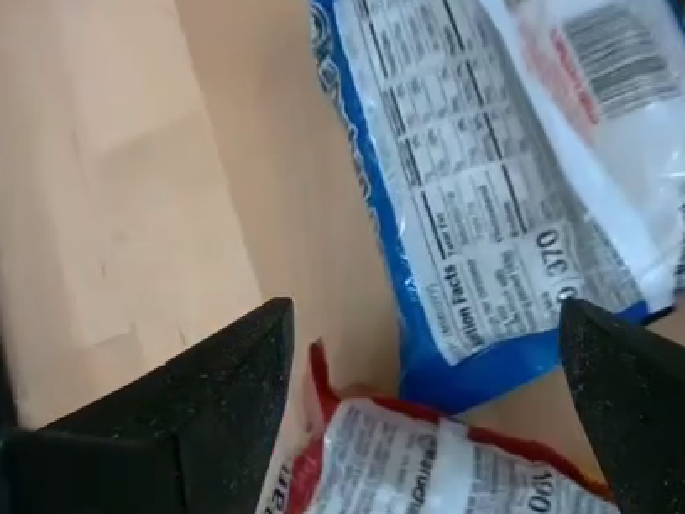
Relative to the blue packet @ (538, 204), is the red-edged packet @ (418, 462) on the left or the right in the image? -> left
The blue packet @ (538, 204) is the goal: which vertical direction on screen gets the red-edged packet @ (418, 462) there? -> up
